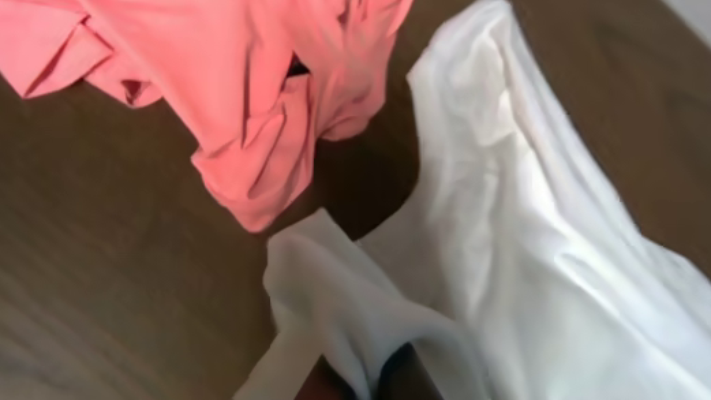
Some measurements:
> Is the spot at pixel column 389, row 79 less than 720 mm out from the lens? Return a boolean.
True
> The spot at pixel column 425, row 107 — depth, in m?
I'd say 0.274 m.
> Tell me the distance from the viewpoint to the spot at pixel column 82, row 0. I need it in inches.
Estimated at 8.2 in.
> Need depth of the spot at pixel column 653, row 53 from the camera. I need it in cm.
It's roughly 40.1 cm from the lens.
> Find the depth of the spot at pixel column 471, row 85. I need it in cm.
Approximately 27.2 cm.
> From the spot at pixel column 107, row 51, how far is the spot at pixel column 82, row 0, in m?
Roughly 0.026 m in a straight line.
